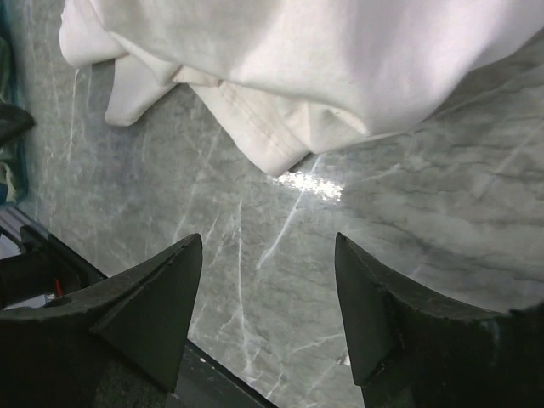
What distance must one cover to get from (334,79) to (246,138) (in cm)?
9.8

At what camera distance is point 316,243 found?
0.656 ft

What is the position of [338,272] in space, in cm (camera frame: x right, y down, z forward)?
(2.5, 2.9, 13.8)

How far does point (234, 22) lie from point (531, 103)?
118mm

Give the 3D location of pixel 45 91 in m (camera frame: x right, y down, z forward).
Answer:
(-0.277, -0.132, 0.393)

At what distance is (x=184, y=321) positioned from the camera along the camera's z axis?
12.2 centimetres

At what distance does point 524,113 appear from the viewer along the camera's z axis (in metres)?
0.130

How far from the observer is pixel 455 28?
0.326 feet

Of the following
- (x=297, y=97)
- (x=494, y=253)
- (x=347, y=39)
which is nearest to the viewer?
(x=347, y=39)

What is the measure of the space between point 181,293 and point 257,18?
4.02 inches

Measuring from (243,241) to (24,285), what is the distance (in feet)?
1.201

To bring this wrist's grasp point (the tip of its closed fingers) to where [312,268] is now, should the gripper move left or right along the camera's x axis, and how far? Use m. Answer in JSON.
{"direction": "right", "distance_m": 0.026}

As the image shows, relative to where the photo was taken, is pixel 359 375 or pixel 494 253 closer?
pixel 359 375

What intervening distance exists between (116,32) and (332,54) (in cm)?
10.0

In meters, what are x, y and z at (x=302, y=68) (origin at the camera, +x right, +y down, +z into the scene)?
(0.008, -0.045, 0.112)

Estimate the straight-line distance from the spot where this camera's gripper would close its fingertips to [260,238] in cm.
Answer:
7.8

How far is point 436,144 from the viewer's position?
0.151 m

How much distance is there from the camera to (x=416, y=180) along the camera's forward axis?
0.159 meters

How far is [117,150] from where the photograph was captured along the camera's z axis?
31.8 centimetres

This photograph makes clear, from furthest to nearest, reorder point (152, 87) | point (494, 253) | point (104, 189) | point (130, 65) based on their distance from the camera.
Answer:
point (104, 189), point (130, 65), point (152, 87), point (494, 253)

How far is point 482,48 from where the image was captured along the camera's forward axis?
0.099 meters

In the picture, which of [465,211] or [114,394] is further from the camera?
[465,211]

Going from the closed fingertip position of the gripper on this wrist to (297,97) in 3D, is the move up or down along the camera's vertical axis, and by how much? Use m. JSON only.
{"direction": "up", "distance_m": 0.058}

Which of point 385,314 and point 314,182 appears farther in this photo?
point 314,182

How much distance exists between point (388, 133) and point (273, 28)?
0.180ft

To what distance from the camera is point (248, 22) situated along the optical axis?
12.1 cm

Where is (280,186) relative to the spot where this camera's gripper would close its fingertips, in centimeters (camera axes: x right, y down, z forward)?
(0.7, -2.8, 5.9)
